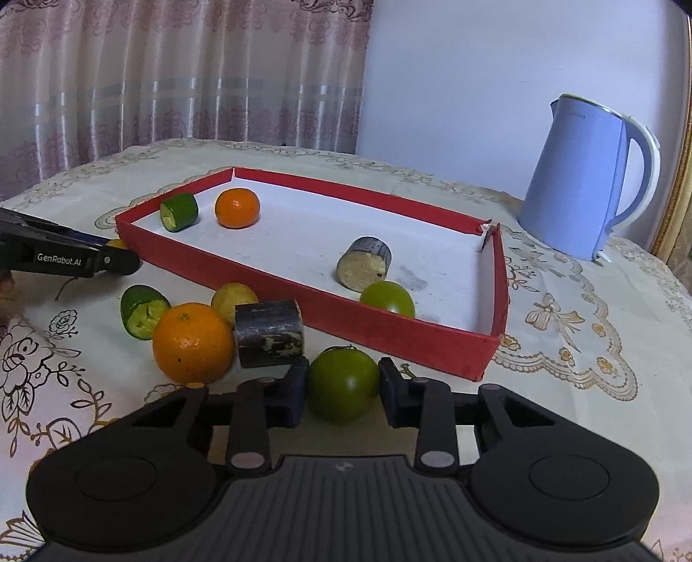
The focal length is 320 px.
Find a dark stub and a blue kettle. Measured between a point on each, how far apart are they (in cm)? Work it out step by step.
Dark stub: at (269, 333), depth ~ 14.8 cm
Blue kettle: at (588, 177), depth ~ 32.6 cm
Difference across the image ~ 40.5 cm
Depth difference = 32.6 - 14.8 = 17.8 cm
Distance = sqrt(difference across the image**2 + depth difference**2) = sqrt(40.5**2 + 17.8**2) = 44.2 cm
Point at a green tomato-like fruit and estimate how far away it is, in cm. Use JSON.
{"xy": [343, 384], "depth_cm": 11.9}
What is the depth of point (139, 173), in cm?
45.1
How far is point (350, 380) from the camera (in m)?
0.12
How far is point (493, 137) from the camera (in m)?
0.93
